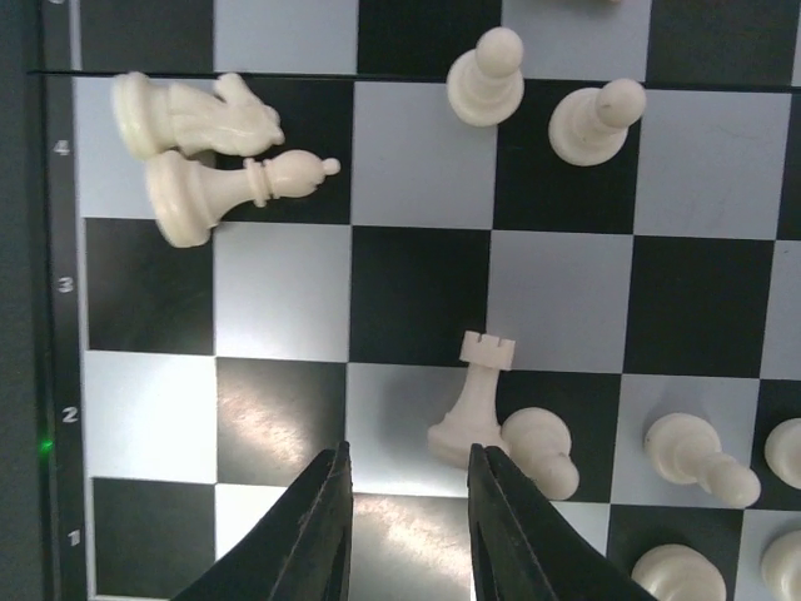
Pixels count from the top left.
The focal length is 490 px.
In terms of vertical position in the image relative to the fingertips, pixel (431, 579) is further down.
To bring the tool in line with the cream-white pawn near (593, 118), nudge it right.
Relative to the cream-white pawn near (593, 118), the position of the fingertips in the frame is lower.
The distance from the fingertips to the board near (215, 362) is 5.3 cm.
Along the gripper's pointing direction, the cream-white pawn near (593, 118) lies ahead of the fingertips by 2.6 cm.
